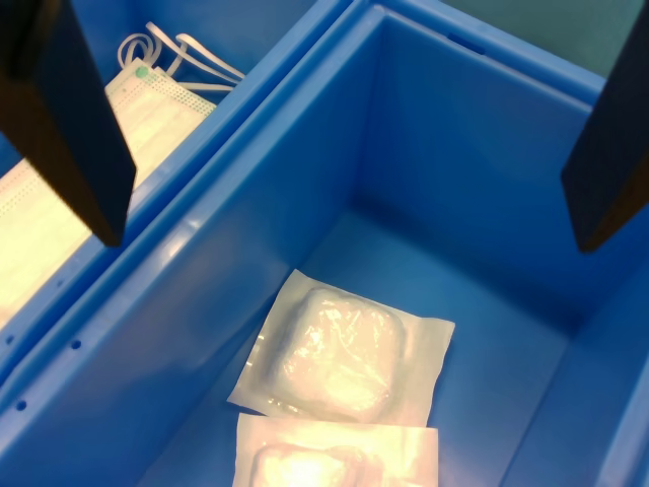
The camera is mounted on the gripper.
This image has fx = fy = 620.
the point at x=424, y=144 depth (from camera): 26.6 cm
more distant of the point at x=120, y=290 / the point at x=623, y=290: the point at x=623, y=290
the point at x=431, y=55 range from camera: 22.8 cm
